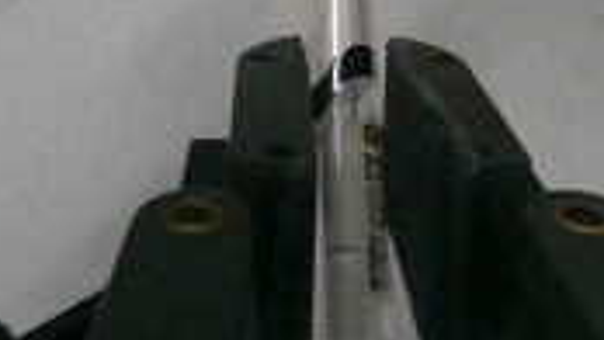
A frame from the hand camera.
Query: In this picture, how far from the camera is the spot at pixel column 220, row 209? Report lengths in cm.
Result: 7.2 centimetres.
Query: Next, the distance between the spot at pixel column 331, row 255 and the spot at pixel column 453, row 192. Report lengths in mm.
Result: 16 millimetres.
